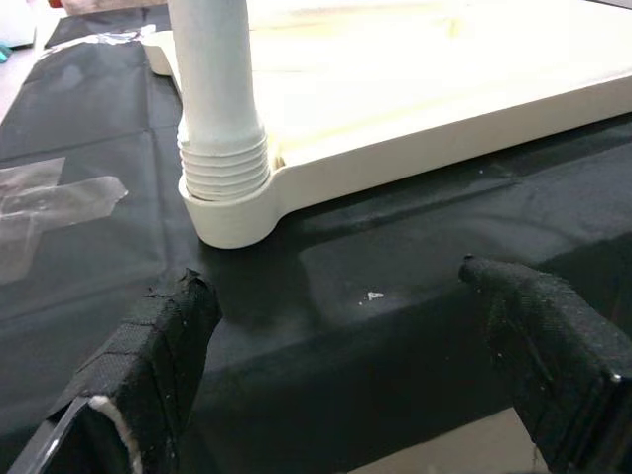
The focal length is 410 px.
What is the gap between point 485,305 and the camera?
93 millimetres

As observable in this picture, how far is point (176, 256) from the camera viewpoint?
0.257 meters

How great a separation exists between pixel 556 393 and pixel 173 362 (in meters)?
0.069

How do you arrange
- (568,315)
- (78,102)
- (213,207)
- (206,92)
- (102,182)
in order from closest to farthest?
1. (568,315)
2. (206,92)
3. (213,207)
4. (102,182)
5. (78,102)

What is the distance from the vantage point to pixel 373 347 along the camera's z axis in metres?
0.213

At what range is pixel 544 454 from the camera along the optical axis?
0.070 m

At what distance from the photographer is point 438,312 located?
21.7 cm

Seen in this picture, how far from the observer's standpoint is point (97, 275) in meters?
0.255

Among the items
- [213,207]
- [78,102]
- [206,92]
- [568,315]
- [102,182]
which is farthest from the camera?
[78,102]

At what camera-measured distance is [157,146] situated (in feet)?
1.232

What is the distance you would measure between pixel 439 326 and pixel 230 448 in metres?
0.127

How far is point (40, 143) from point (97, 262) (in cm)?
21.8

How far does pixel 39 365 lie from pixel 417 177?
0.844 ft

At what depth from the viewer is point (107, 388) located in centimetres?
5.9

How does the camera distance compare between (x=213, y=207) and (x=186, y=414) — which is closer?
(x=186, y=414)

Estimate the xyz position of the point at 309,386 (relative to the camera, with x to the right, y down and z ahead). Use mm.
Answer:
(-3, 77, 206)

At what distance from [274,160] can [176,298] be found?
187mm

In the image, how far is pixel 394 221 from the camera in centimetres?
25.8

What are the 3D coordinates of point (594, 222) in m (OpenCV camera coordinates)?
(0.173, -0.009, 0.247)

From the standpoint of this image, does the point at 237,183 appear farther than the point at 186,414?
Yes

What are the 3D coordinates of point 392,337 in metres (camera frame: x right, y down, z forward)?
(0.041, 0.054, 0.215)

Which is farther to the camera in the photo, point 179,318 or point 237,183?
point 237,183

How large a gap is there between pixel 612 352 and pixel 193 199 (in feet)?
0.678
